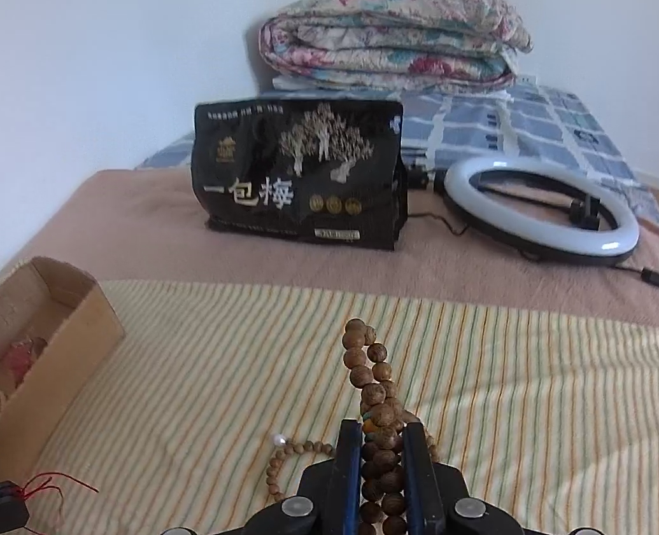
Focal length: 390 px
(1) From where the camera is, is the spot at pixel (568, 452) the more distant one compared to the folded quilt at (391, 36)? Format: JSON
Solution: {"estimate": false}
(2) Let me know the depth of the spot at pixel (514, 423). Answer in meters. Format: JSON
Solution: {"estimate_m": 0.222}
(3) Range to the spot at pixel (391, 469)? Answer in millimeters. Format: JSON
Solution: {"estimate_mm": 95}
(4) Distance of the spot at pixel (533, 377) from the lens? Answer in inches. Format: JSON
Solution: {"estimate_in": 9.6}
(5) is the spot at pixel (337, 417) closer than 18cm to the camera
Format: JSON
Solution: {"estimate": false}
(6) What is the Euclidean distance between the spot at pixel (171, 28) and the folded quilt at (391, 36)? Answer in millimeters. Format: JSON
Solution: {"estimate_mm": 564}
